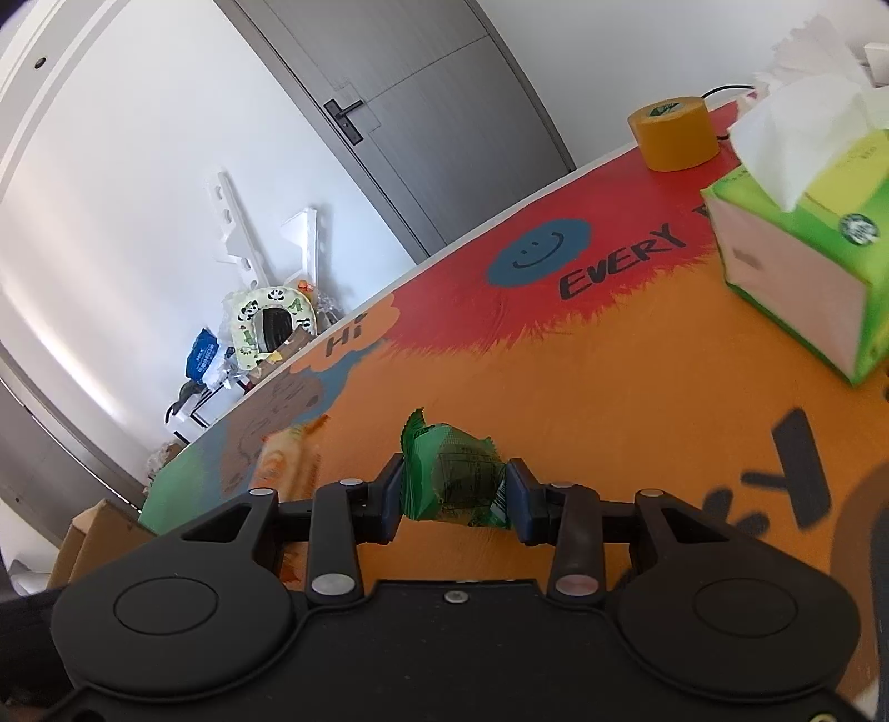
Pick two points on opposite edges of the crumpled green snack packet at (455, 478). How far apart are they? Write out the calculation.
True size ≈ 3.2 cm
Opposite edges: (455, 427), (455, 524)
Apparent size = 524 - 427 = 97 px
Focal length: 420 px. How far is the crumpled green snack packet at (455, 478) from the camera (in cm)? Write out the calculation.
Distance = focal length · true size / apparent size = 420 · 3.2 / 97 = 13.9 cm
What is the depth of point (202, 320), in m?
1.796
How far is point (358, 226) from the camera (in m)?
1.694
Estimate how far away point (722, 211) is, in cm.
14.3
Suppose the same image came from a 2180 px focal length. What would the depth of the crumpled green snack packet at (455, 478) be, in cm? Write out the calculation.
Distance = focal length · true size / apparent size = 2180 · 3.2 / 97 = 71.9 cm
